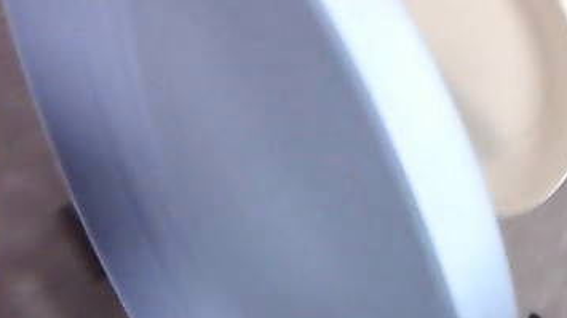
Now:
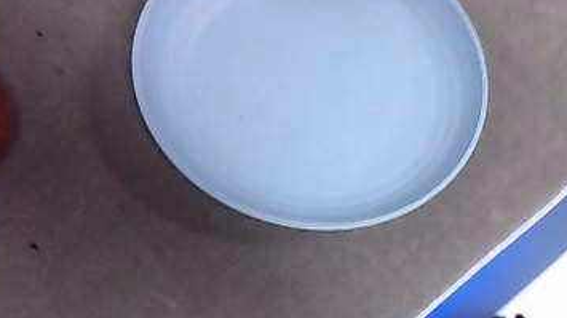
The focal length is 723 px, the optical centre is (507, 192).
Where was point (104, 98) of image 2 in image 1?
out of view
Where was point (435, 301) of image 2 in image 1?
out of view
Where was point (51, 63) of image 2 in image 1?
out of view
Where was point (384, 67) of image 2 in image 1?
out of view
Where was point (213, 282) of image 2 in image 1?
out of view
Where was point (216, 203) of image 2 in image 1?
out of view
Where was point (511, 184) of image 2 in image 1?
out of view
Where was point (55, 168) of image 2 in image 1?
out of view
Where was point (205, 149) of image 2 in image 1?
out of view
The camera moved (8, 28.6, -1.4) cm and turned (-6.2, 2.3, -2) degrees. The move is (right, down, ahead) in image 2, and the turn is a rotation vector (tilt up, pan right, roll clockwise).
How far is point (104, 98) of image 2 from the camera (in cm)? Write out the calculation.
Match in image 1: out of view, so can't triangulate
Depth ≈ 39.7 cm
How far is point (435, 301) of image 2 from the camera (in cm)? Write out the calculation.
Match in image 1: out of view, so can't triangulate
Depth ≈ 41.6 cm
